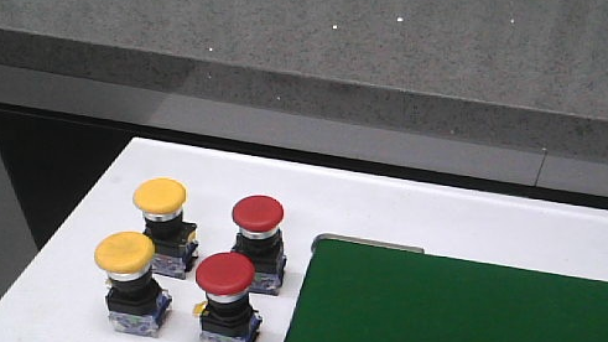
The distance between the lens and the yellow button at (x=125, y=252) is 40.7 cm.
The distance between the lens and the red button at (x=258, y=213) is 44.5 cm.
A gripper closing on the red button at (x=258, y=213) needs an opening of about 3.6 cm.
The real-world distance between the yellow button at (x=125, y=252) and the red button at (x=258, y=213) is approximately 9.5 cm.
